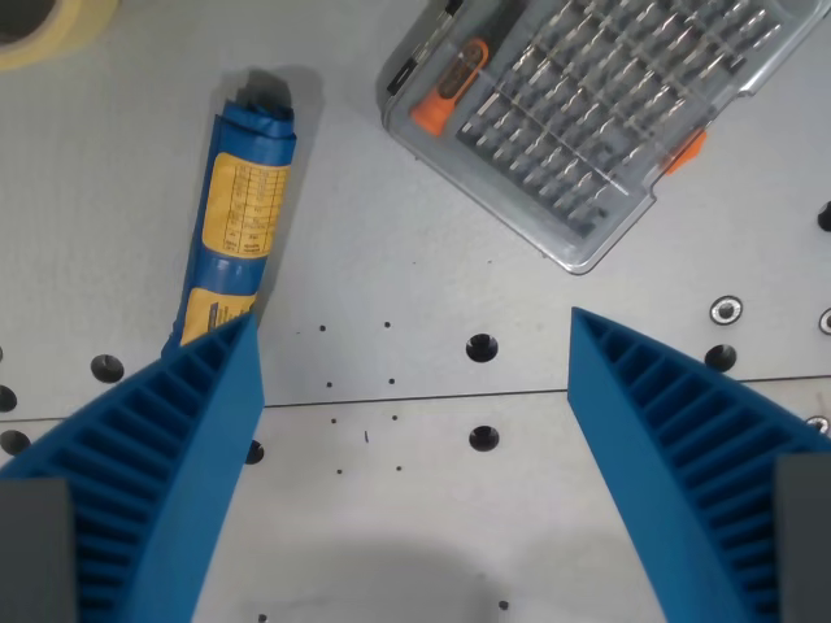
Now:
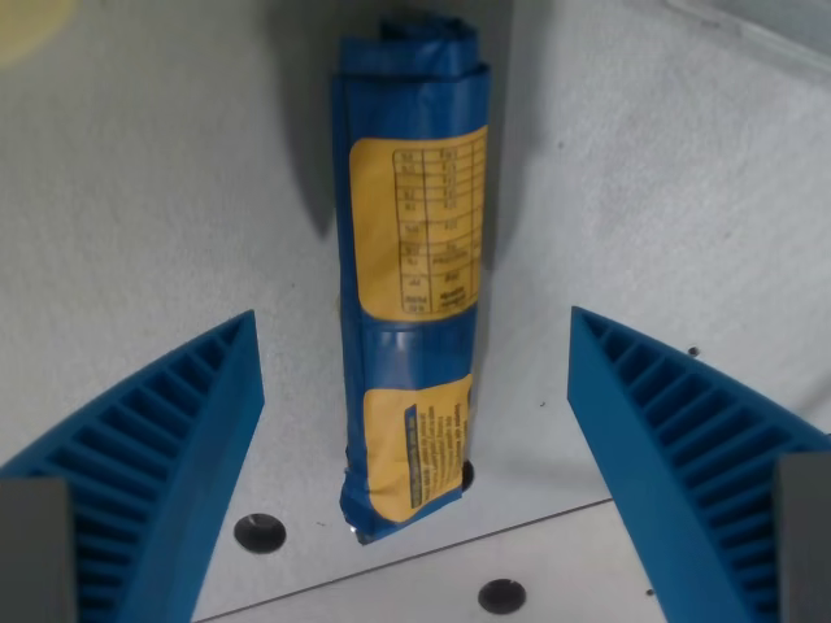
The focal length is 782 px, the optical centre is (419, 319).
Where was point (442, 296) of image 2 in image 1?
[245, 245]
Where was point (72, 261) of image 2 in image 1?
[45, 170]
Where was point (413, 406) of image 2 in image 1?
[216, 303]
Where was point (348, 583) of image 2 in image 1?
hidden
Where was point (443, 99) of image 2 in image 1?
[266, 146]
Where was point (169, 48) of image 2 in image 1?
[137, 75]
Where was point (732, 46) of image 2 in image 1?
[428, 165]
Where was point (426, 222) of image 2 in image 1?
[245, 204]
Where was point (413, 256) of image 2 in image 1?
[235, 220]
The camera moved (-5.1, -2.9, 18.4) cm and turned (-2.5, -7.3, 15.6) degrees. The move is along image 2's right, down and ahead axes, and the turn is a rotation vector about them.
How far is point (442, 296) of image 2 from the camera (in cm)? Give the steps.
Same point in image 1: (245, 245)
Lens distortion: small
With the camera's turn undone = (245, 245) rotated by (2.5, 7.3, -15.6) degrees = (328, 248)
Parallax in x = 328 - 442 = -114 px
Pixels from centre = 328 - 419 = -91 px
Depth = (focal length * move right - pixels from centre * move ahead) / parallax = (782 * (-5.1) - (-91) * 18.4) / (-114) = (-3988.2 - (-1674.4)) / (-114) = -2313.8 / (-114) = 20.3 cm
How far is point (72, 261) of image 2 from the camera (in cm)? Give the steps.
Same point in image 1: (45, 170)
Lens distortion: small
With the camera's turn undone = (45, 170) rotated by (2.5, 7.3, -15.6) degrees = (129, 232)
Parallax in x = 129 - 72 = 57 px
Pixels from centre = 129 - 419 = -290 px
Depth = (focal length * move right - pixels from centre * move ahead) / parallax = (782 * (-5.1) - (-290) * 18.4) / 57 = (-3988.2 - (-5336)) / 57 = 1347.8 / 57 = 23.6 cm
